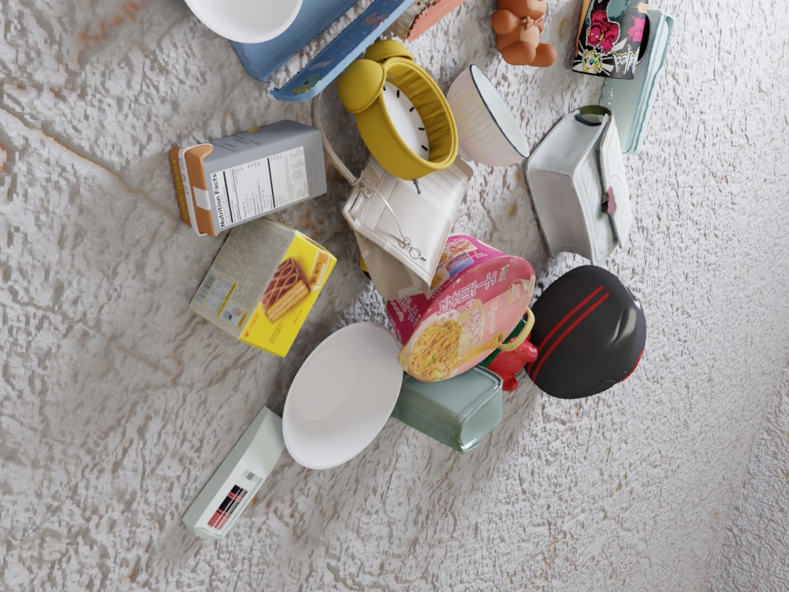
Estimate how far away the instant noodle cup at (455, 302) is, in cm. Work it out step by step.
Endpoints: (386, 302), (531, 302)
Actual span ≈ 16.3 cm
Span in the image = 531 - 386 = 145 px
Focal length ≈ 750 px
Distance from the camera = focal length · actual span / span in the image = 750 · 16.3 / 145 = 84.3 cm
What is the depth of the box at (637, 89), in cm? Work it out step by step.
Endpoints: (662, 13), (623, 151)
Actual span ≈ 20.5 cm
Span in the image = √((662 - 623)² + (151 - 13)²) = 143 px
Distance from the camera = focal length · actual span / span in the image = 750 · 20.5 / 143 = 107.5 cm
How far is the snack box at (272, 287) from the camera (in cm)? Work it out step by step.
Endpoints: (293, 229), (233, 337)
Actual span ≈ 11.2 cm
Span in the image = √((293 - 233)² + (337 - 229)²) = 124 px
Distance from the camera = focal length · actual span / span in the image = 750 · 11.2 / 124 = 67.7 cm
